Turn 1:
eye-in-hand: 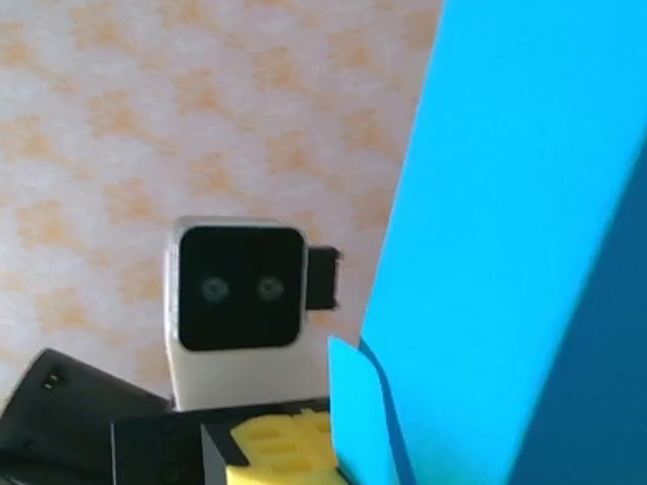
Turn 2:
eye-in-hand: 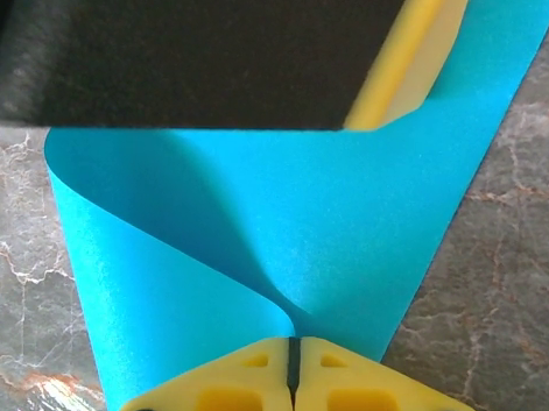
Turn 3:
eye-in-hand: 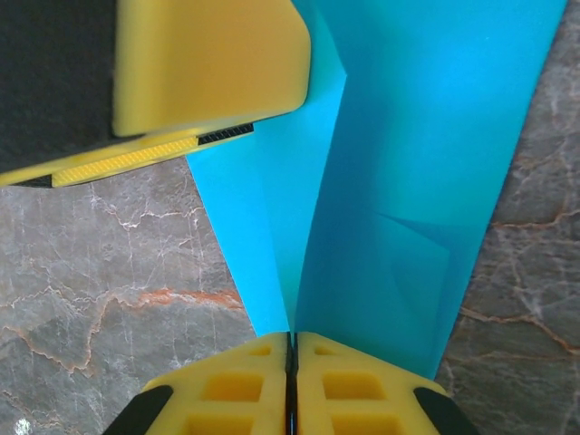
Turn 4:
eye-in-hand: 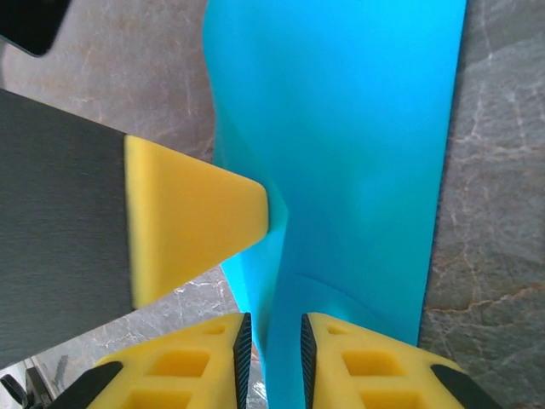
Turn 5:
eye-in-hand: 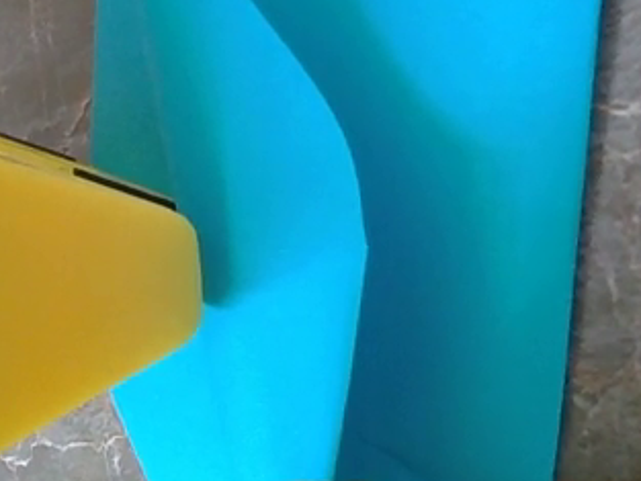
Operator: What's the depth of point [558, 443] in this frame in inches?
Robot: ~3.6 inches
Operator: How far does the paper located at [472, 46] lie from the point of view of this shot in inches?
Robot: ~3.6 inches
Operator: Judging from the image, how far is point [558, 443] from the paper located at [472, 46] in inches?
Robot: ~1.8 inches
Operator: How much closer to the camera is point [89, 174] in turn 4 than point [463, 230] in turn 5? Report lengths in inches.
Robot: 1.2 inches
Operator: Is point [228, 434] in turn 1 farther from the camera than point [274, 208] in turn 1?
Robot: no
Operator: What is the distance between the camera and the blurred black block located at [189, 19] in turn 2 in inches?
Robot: ~1.6 inches
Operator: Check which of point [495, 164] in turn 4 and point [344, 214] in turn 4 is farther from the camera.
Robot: point [344, 214] in turn 4
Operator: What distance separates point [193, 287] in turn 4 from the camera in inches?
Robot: ~6.3 inches
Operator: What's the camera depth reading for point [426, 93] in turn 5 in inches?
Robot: ~3.8 inches
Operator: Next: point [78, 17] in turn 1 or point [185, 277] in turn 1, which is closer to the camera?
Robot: point [185, 277] in turn 1
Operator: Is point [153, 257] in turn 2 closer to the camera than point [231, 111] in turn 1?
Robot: yes
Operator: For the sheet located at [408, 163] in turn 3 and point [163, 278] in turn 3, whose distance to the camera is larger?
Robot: point [163, 278] in turn 3
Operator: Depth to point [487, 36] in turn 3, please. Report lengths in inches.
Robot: ~2.7 inches
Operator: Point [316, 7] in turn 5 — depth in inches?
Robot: ~4.2 inches
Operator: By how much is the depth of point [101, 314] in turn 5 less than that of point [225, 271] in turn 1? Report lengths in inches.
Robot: 4.9 inches
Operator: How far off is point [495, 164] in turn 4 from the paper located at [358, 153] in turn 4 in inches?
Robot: ~1.3 inches
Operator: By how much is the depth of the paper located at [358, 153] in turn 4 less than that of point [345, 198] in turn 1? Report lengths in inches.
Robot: 27.0 inches
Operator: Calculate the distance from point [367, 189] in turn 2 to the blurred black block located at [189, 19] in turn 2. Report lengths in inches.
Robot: ~2.2 inches
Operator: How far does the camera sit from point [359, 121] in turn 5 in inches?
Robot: ~4.0 inches
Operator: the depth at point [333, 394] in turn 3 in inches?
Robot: ~2.9 inches
